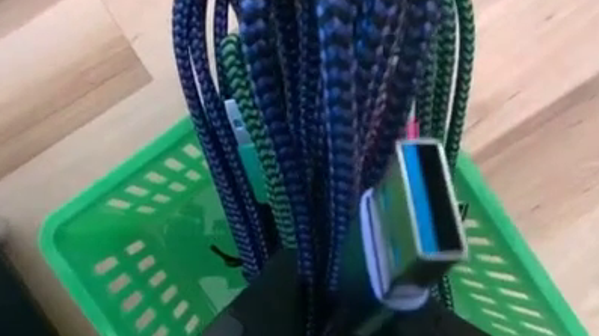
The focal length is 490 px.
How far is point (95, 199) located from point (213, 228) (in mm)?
54

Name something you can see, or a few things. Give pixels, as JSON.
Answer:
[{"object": "blue insert", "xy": [426, 207]}]

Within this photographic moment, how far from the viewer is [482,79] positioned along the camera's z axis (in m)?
0.202

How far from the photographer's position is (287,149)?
9.4cm

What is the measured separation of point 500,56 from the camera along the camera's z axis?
0.664ft

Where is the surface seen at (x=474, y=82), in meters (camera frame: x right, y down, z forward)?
(0.070, -0.034, 0.201)

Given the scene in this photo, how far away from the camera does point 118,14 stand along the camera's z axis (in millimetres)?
191

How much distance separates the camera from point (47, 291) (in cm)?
18.8

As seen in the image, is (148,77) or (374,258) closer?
(374,258)

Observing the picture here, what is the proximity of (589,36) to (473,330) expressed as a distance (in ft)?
0.601

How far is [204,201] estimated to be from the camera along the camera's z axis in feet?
0.611

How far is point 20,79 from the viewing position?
0.188 metres

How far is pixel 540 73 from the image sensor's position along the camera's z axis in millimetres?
204

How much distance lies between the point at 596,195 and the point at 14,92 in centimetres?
23.9

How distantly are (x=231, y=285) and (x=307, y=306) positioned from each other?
4.20 inches

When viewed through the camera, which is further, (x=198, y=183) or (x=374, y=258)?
(x=198, y=183)

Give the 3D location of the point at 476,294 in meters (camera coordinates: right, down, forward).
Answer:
(0.069, 0.050, 0.191)

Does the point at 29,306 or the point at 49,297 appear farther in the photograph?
the point at 49,297
